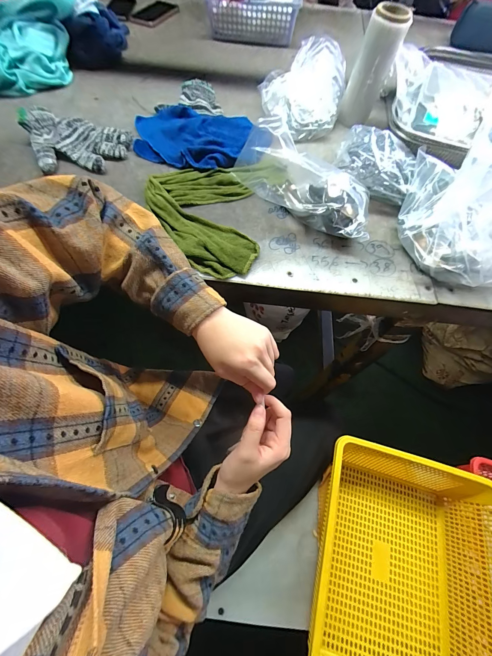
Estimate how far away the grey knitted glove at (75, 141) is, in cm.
50.2
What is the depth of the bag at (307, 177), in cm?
45.2
